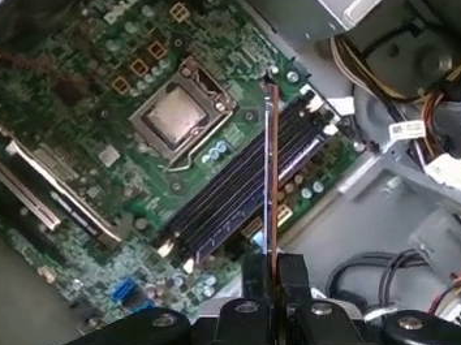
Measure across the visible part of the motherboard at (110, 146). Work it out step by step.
Actual size ≈ 24.6 cm
Endpoints: (8, 242), (251, 16)
Apparent size = sqrt((251 - 8)^2 + (242 - 16)^2) = 332 px
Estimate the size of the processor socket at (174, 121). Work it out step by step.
Actual size ≈ 6.7 cm
Endpoints: (150, 145), (215, 81)
Apparent size = sqrt((215 - 150)^2 + (145 - 81)^2) = 91 px
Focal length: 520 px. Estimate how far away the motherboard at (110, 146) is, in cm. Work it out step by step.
Depth = focal length * actual size / apparent size = 520 * 24.6 / 332 = 38.5 cm
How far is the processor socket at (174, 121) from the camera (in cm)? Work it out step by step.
Depth = focal length * actual size / apparent size = 520 * 6.7 / 91 = 38.3 cm
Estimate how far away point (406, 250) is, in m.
0.390
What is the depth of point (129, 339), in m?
0.100
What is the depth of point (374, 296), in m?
0.412
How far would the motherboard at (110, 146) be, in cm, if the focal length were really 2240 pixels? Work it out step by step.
Depth = focal length * actual size / apparent size = 2240 * 24.6 / 332 = 166.0 cm
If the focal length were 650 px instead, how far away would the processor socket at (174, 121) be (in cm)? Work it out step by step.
Depth = focal length * actual size / apparent size = 650 * 6.7 / 91 = 47.9 cm
